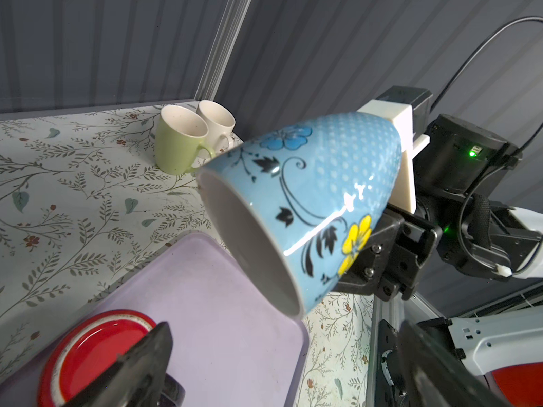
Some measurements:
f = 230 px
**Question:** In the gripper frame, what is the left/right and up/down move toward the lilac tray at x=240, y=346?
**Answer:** Left 6.1 centimetres; down 23.1 centimetres.

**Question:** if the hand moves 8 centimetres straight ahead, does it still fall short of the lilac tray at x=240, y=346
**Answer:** Yes.

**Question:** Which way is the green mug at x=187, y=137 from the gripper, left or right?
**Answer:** Left.

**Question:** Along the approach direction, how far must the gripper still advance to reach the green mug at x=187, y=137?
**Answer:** Roughly 33.9 centimetres.

